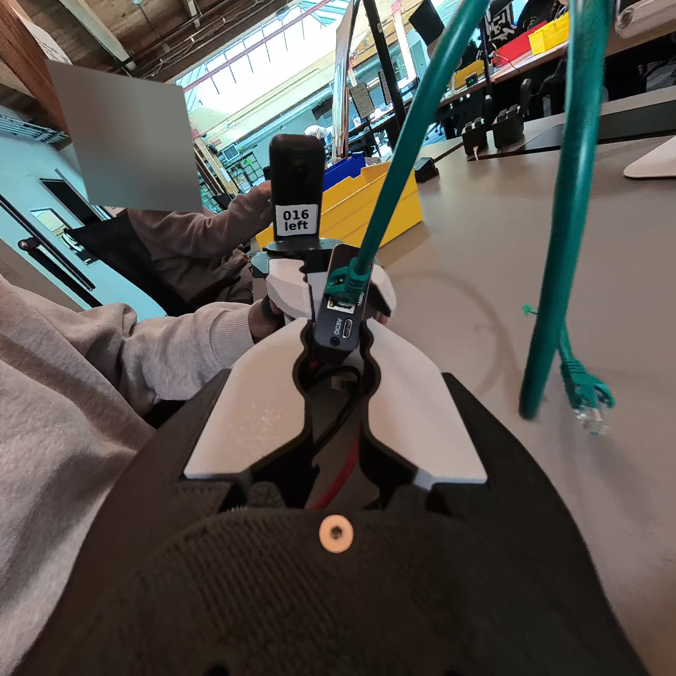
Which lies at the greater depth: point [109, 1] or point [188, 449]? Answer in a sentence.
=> Comparing point [109, 1] with point [188, 449], the object at greater depth is point [109, 1].
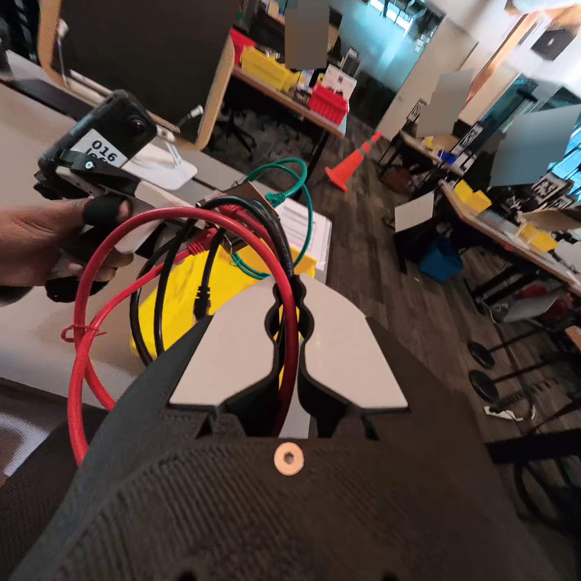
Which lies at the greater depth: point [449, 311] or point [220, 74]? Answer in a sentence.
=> Comparing point [449, 311] with point [220, 74], the object at greater depth is point [449, 311].
